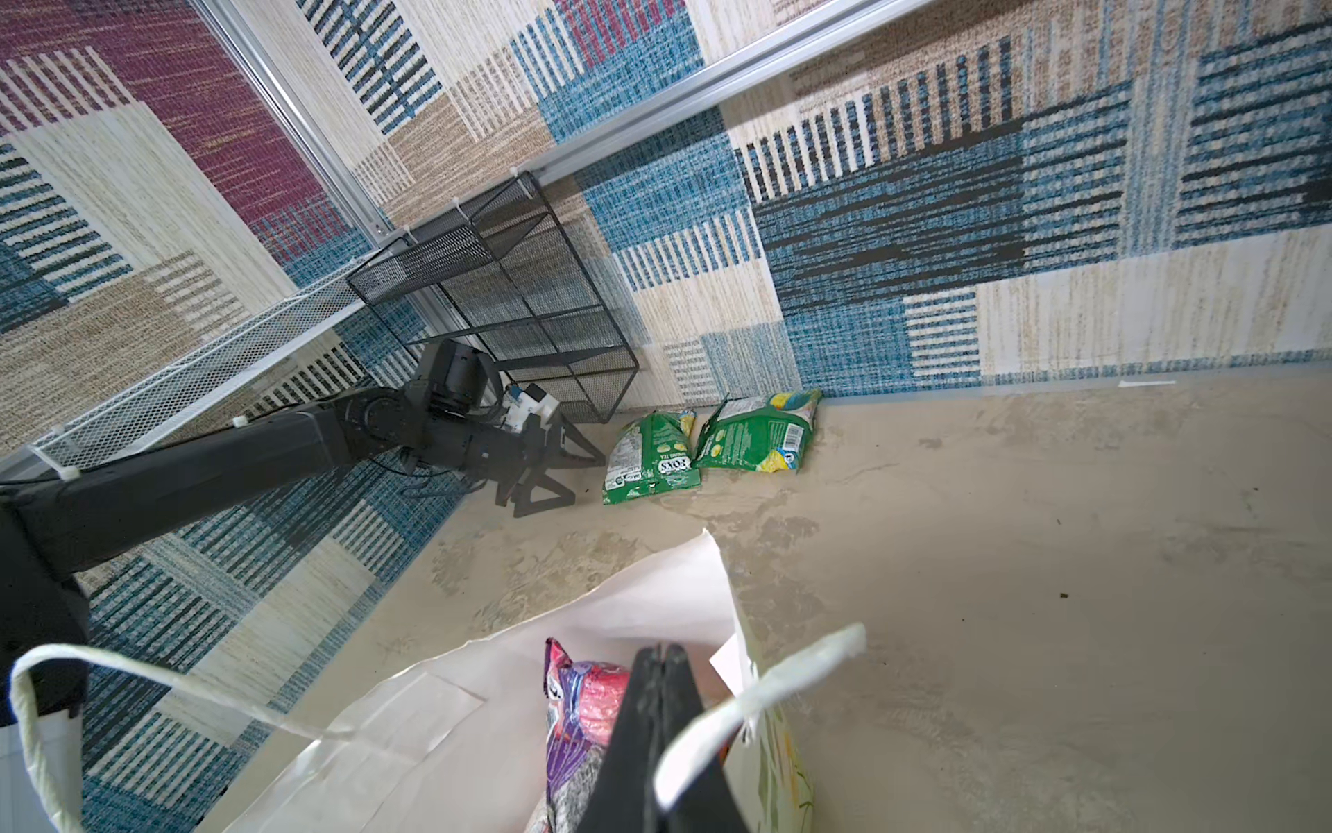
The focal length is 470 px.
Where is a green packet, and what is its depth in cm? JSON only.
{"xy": [760, 429], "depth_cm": 58.4}
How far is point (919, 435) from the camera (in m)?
0.52
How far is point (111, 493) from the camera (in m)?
0.31
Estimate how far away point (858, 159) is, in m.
0.47
